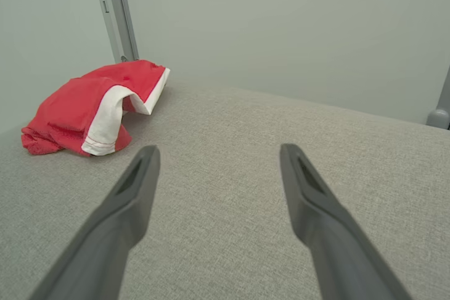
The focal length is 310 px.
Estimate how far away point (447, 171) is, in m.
0.30
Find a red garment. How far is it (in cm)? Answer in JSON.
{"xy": [75, 123], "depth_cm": 37.6}
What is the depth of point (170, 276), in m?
0.23
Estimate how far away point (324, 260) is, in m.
0.07
